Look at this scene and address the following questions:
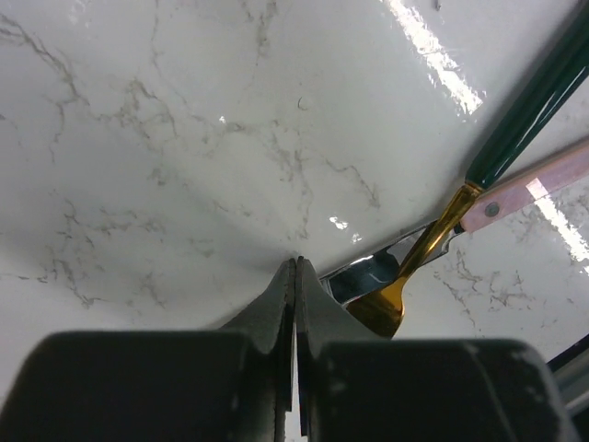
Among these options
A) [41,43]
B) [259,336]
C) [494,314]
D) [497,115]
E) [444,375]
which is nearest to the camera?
[444,375]

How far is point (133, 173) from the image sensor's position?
0.130 meters

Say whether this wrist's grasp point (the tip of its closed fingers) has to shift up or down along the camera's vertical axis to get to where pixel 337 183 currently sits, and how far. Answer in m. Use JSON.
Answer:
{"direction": "up", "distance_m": 0.033}

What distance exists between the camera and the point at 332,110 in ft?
0.422

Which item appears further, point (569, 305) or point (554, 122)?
point (569, 305)

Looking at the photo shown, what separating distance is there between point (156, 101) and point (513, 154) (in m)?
0.128

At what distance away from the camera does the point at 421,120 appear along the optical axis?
13.3cm

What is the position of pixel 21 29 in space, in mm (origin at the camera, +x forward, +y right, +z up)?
(110, -86, 59)

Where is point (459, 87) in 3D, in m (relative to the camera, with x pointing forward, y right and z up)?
(0.130, 0.058, 0.049)

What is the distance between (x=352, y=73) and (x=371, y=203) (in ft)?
0.163

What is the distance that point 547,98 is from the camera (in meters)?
0.124

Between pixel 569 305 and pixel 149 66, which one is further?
pixel 569 305

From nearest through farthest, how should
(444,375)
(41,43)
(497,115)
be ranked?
(444,375), (41,43), (497,115)

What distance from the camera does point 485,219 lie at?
147 millimetres

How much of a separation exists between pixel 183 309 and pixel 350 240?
7.7 centimetres

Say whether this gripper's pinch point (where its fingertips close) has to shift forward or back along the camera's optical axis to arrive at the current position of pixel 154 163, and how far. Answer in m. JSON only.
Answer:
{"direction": "back", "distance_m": 0.019}

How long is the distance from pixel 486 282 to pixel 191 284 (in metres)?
0.132

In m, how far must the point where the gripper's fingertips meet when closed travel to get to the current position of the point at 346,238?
0.024

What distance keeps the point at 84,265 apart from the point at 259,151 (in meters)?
0.084

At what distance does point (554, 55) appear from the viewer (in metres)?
0.122

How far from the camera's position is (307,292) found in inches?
4.09

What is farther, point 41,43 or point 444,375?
point 41,43

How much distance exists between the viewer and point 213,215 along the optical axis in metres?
0.140

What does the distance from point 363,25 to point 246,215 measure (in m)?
0.079

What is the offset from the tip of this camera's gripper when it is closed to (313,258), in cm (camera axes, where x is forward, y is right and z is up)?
(0.2, 0.7, 0.4)

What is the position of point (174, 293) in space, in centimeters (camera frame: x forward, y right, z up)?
(15.1, -5.3, -3.0)

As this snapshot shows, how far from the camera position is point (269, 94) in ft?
0.409
